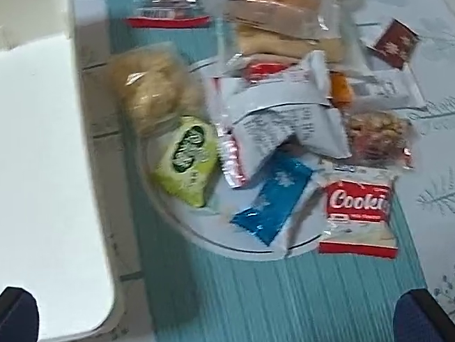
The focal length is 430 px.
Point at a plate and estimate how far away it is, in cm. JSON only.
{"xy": [201, 232], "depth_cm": 33.8}
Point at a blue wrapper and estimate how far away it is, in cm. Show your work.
Pixel: (274, 202)
Endpoints: (250, 234), (299, 157)
Apparent span = √((299 − 250)² + (234 − 157)²) = 91 px
Real span ≈ 7.6 cm
Distance = focal length × real span / apparent span = 430 × 7.6 / 91 = 35.9 cm
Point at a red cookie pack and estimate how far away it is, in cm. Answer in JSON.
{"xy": [357, 211], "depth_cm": 33.8}
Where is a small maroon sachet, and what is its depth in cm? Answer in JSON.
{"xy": [396, 43], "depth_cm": 41.5}
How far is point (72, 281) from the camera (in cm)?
31.4
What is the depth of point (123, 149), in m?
0.365
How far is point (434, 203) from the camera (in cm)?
35.9
